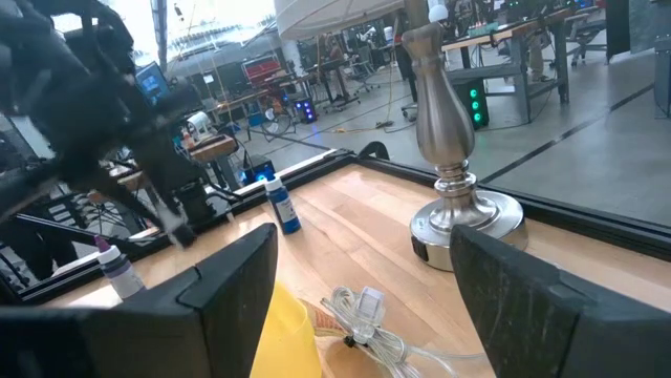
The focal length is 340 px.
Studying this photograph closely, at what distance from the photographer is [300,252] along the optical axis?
1.694ft

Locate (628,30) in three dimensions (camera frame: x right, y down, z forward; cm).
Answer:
(289.2, -156.5, 333.0)

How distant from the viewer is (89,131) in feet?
0.893

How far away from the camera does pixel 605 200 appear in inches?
64.72

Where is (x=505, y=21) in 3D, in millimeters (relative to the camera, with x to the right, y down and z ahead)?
(1560, -1543, 3098)

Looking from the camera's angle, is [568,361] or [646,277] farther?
[646,277]

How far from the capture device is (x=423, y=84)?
35.3 centimetres

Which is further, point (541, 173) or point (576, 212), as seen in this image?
point (541, 173)

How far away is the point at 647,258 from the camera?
0.311 meters

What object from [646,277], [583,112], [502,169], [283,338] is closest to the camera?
[283,338]

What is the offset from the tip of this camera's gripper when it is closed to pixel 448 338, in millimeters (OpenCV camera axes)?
(88, 113, 190)

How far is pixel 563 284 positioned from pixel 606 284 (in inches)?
12.17

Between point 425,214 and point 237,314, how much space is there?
0.393 meters

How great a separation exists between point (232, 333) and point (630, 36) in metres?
4.661

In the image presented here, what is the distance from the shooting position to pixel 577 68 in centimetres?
400.2

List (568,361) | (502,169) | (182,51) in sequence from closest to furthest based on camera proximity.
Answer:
(568,361) < (502,169) < (182,51)

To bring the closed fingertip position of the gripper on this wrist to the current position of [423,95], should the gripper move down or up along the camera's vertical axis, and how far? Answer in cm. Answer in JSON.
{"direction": "up", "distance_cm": 11.8}

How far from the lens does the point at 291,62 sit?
14.104 feet

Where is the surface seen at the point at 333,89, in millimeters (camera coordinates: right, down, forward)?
(-33, -1336, 4563)

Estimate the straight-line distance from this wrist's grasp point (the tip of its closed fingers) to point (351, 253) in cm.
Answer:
37.1

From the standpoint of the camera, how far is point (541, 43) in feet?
10.481

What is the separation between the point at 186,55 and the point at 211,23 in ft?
1.529

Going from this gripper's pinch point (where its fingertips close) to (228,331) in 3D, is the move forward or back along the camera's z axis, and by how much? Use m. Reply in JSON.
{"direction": "back", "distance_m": 0.042}

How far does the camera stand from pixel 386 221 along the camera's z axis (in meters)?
0.525

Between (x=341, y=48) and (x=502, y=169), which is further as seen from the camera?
(x=341, y=48)

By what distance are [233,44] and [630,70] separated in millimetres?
4215

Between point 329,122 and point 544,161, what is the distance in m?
2.604
